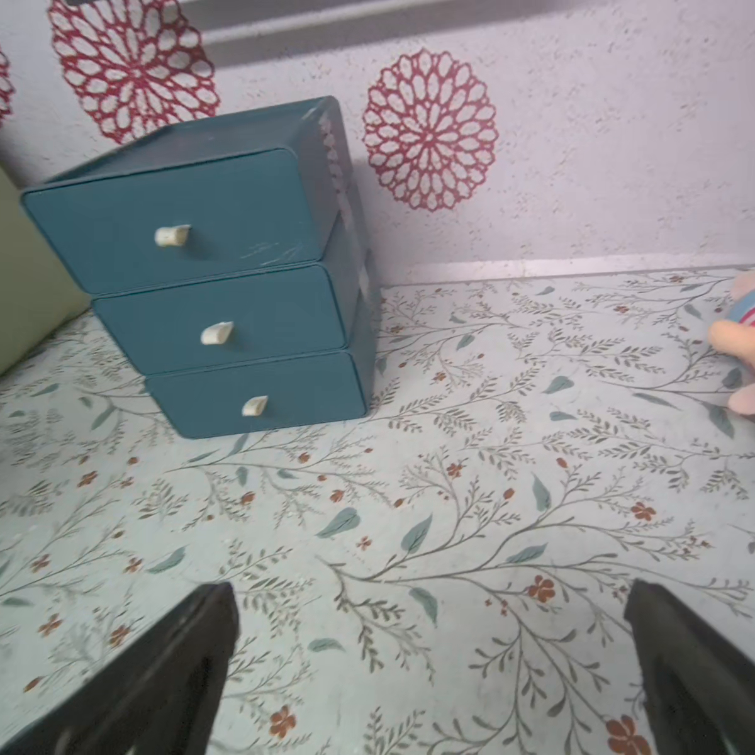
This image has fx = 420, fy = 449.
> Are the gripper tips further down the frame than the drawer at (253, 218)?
Yes
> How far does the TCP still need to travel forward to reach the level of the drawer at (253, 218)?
0.236 metres
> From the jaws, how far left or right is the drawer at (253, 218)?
Left by 0.123 metres
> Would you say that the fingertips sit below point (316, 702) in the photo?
No
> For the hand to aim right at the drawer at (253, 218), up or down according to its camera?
Up
